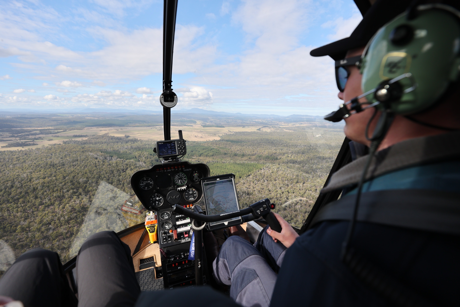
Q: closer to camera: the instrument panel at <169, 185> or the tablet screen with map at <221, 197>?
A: The tablet screen with map.
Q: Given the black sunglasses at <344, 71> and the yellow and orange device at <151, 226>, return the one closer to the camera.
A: The black sunglasses.
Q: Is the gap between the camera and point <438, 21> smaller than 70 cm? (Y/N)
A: Y.
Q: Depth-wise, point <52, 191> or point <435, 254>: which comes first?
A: Point <435, 254>.
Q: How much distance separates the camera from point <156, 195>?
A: 111.1 cm.
